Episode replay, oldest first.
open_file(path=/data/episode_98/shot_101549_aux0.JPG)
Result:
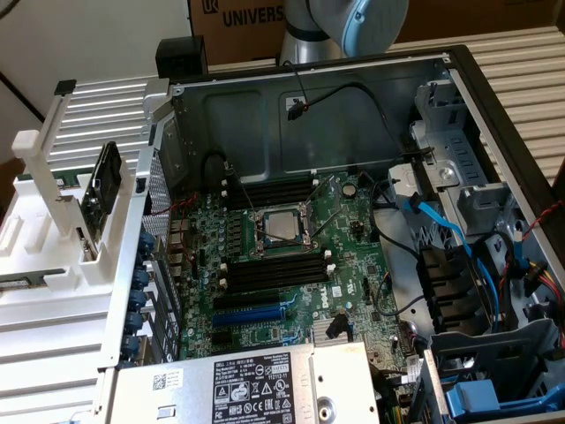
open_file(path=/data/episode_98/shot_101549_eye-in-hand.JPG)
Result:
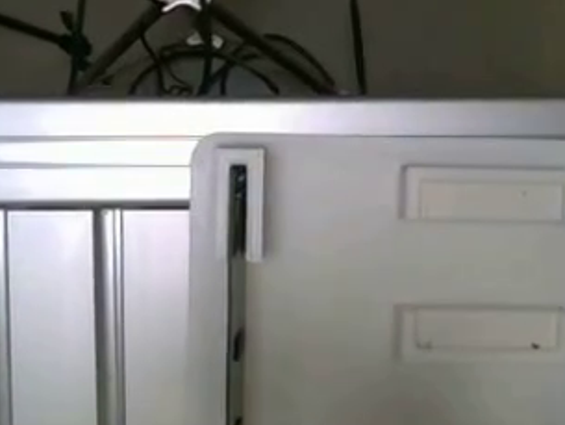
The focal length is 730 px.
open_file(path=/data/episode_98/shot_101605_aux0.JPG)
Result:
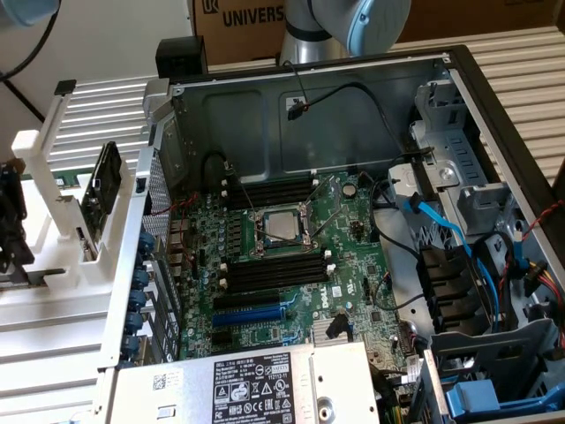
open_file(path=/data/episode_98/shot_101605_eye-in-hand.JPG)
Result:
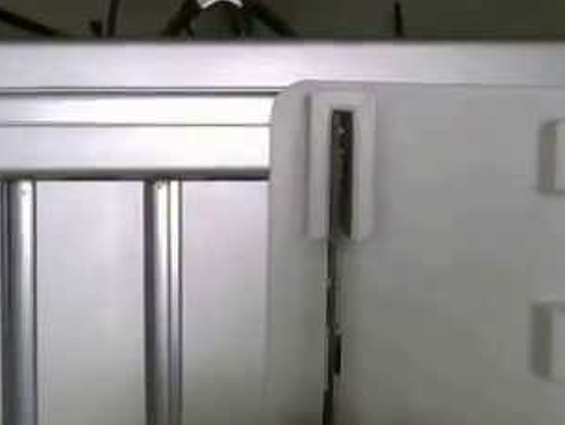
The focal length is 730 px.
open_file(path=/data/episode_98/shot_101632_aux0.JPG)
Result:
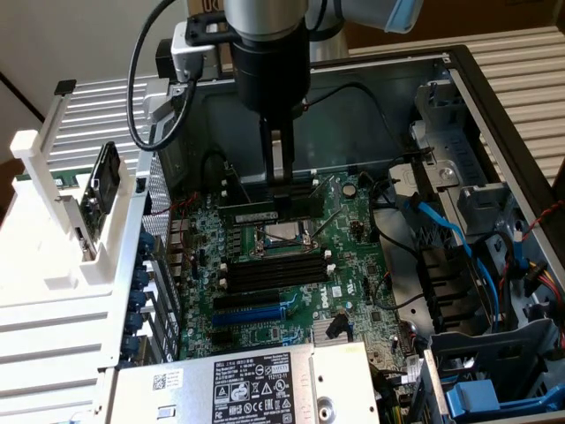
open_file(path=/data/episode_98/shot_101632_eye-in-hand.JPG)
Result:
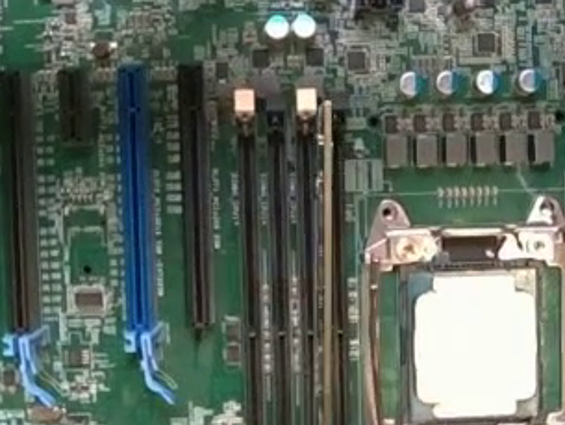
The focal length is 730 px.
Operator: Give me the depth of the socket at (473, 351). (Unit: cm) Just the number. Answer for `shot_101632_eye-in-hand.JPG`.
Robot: 25.7
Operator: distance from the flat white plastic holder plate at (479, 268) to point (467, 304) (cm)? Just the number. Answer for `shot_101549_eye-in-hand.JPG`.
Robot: 1.3
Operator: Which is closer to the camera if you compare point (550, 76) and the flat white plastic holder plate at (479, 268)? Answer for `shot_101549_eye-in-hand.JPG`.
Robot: flat white plastic holder plate at (479, 268)
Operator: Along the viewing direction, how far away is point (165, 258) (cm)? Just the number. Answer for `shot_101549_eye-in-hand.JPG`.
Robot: 25.4
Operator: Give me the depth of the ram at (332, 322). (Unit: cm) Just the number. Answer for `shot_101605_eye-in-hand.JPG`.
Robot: 19.0
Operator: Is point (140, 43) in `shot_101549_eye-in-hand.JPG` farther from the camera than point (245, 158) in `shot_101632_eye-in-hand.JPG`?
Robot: yes
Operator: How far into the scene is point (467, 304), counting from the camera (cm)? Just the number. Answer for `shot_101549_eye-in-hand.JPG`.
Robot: 24.9
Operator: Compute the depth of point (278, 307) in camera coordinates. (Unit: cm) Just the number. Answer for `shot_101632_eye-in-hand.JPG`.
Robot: 25.9
